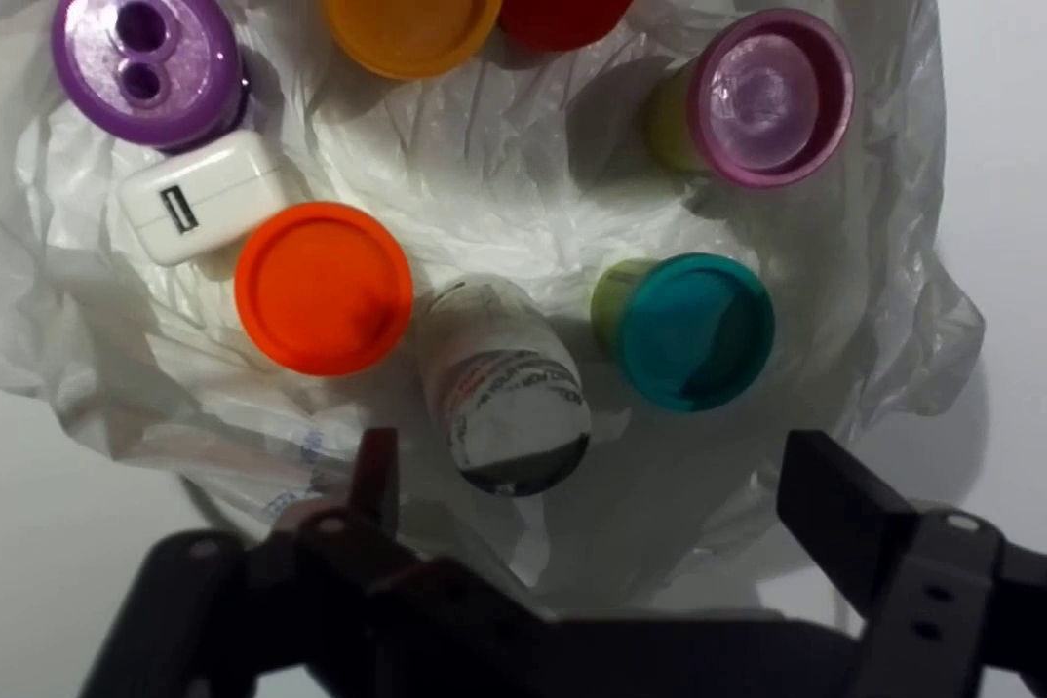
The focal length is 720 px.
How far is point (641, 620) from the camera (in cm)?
9.8
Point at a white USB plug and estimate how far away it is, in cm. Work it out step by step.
Pixel: (207, 199)
Edge pixels: (133, 229), (274, 169)
Apparent span = sqrt((274 - 133)^2 + (229 - 169)^2) = 153 px
Real span: about 4.3 cm
Distance from the camera = focal length * real span / apparent span = 720 * 4.3 / 153 = 20.2 cm
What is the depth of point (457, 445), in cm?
19.2
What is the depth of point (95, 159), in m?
0.232
